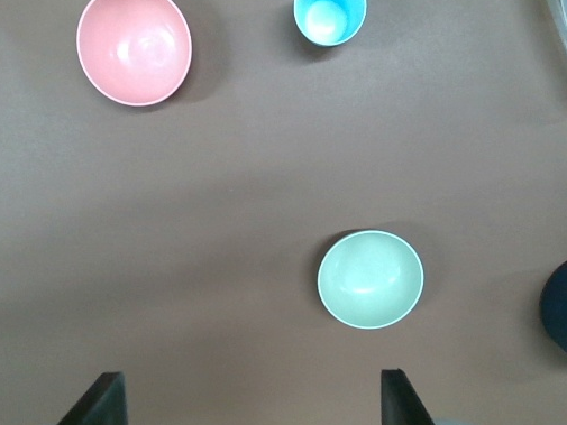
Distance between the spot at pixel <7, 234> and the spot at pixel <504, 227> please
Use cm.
~69.5 centimeters
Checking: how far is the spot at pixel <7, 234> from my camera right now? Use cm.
~61.6 centimeters
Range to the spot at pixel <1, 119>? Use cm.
~58.1 centimeters
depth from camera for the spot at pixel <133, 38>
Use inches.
~21.1 inches
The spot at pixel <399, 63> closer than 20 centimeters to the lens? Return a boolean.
false
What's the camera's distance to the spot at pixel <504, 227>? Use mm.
~585 millimeters
